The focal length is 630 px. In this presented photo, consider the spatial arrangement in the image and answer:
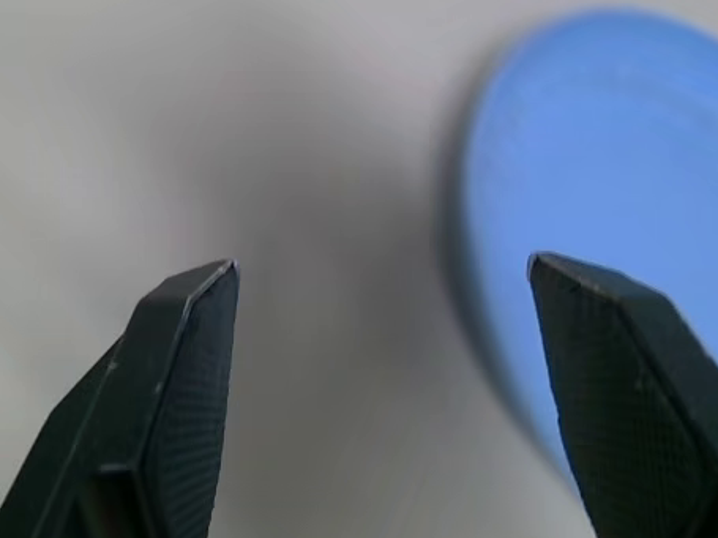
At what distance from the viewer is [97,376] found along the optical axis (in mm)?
67

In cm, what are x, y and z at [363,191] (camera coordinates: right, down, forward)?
(0.1, -2.2, 17.9)

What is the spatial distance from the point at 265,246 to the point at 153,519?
0.331 ft

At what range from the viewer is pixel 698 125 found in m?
0.26

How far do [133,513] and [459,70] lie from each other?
187mm

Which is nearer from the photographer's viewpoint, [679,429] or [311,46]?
[679,429]

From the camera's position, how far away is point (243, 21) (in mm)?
186

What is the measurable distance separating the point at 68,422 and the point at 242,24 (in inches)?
5.97

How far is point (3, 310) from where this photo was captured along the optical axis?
12.8 centimetres

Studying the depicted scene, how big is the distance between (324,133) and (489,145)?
54 mm

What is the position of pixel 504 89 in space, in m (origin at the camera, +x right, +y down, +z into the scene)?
(0.048, -0.060, 0.209)

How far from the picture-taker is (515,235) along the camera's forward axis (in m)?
0.19

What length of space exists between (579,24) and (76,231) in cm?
19.3

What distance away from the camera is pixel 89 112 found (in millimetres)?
154

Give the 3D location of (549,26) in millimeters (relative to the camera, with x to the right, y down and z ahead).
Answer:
(68, -87, 224)

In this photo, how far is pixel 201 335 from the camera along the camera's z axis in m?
0.08

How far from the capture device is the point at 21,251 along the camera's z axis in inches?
5.29

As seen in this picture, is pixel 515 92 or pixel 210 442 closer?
pixel 210 442

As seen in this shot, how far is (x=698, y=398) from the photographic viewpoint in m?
0.07

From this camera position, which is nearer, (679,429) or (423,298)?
(679,429)

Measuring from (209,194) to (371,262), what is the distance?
4.7 centimetres
